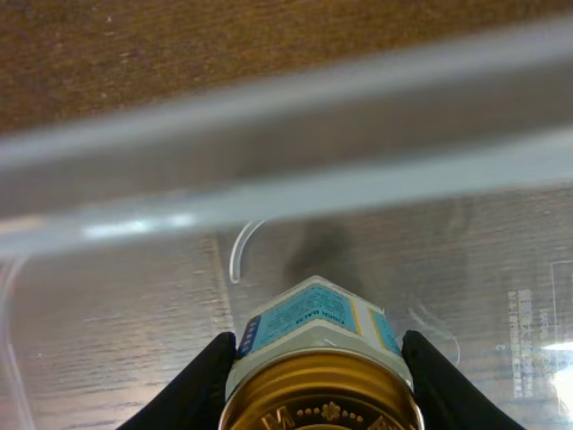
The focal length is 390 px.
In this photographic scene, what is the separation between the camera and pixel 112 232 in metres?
0.138

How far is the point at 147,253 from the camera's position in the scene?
13.6 cm

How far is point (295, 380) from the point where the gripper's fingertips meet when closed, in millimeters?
29

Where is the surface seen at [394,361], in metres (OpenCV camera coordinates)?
(0.022, 0.029, 0.076)

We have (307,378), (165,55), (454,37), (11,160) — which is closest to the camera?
(307,378)

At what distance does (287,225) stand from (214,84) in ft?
0.159

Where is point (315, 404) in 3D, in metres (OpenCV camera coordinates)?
(0.005, 0.032, 0.065)

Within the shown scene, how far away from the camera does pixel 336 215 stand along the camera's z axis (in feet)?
0.386

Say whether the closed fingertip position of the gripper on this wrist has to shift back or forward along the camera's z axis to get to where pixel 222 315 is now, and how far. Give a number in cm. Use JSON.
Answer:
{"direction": "forward", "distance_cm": 3.8}

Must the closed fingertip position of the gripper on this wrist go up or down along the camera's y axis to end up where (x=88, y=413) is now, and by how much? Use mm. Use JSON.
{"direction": "down", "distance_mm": 42}

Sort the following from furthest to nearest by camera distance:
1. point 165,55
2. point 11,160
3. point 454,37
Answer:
1. point 11,160
2. point 165,55
3. point 454,37

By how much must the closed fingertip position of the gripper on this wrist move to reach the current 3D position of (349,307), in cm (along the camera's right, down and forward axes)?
(0.7, -1.1, 0.1)

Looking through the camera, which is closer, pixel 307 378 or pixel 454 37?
pixel 307 378

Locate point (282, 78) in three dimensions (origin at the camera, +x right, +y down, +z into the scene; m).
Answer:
(-0.001, -0.040, 0.115)

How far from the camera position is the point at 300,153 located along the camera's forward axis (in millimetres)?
118

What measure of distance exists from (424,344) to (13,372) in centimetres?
15.9

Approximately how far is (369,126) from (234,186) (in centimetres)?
4.6

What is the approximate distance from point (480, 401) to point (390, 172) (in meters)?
0.068

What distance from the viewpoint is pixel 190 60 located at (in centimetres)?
12.1

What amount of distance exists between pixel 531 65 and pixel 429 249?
58 millimetres

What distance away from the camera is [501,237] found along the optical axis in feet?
0.350

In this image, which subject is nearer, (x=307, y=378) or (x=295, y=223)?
(x=307, y=378)

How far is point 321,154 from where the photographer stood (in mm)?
116

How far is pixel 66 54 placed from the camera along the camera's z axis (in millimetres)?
131

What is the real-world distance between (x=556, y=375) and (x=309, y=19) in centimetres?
12.9

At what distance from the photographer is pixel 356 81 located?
0.362 feet

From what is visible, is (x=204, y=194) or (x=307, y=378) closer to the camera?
(x=307, y=378)
